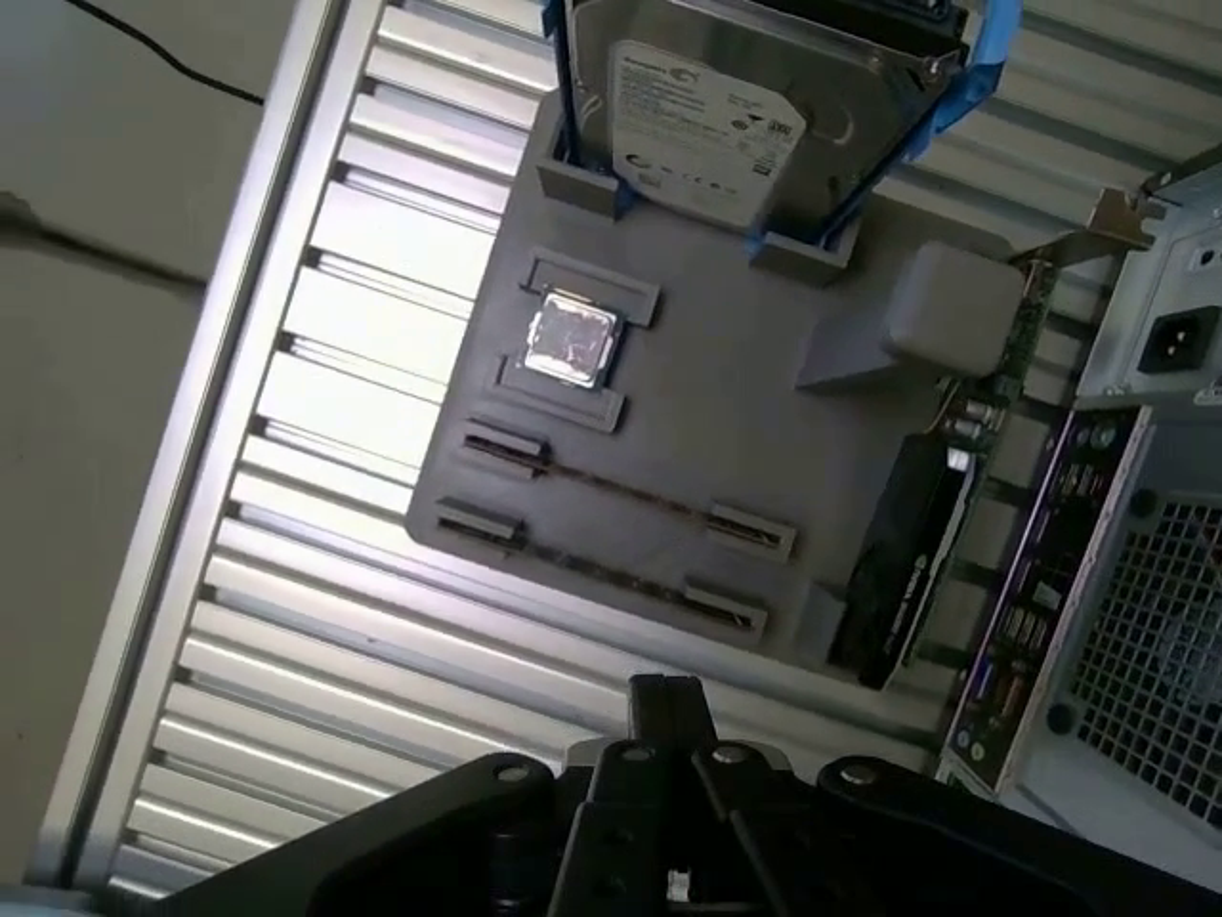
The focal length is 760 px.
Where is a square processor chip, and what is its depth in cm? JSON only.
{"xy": [569, 339], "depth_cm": 31.4}
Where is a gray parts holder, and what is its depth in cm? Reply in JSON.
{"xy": [694, 507], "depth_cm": 32.7}
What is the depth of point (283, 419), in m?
0.334
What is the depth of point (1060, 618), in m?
0.283
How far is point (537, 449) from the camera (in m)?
0.304
